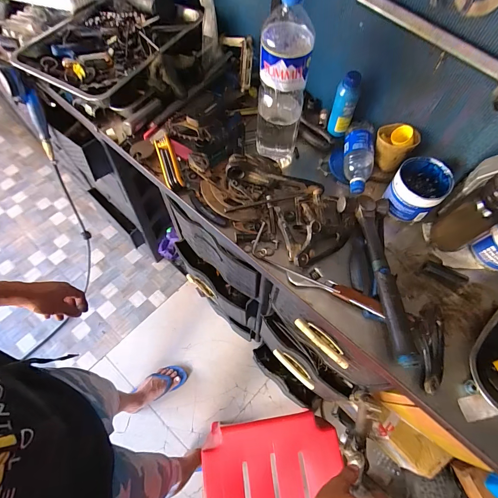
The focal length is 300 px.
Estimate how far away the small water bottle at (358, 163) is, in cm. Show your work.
Edge pixels: (358, 122), (358, 194)
True size ≈ 15.8 cm
Size in the image = 194 - 122 = 72 px
Distance = focal length * true size / size in the image = 300 * 15.8 / 72 = 65.8 cm
